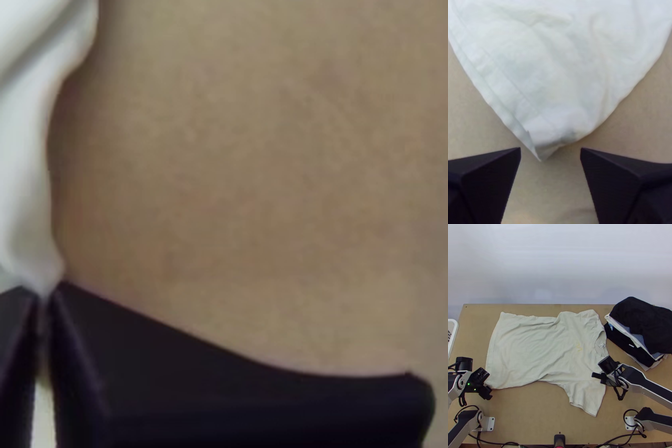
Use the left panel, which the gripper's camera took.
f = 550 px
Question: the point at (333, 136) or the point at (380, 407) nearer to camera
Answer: Pretty sure it's the point at (380, 407).

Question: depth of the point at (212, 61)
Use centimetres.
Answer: Depth: 12.7 cm.

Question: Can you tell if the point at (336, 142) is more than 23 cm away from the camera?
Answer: No

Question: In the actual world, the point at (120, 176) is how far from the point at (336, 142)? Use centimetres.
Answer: ~5.5 cm

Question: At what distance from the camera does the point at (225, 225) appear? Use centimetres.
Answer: Around 13.1 cm.

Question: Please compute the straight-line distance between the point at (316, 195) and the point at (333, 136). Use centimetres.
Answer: Just about 1.5 cm.

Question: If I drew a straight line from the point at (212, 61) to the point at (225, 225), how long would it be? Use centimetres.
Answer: approx 3.9 cm

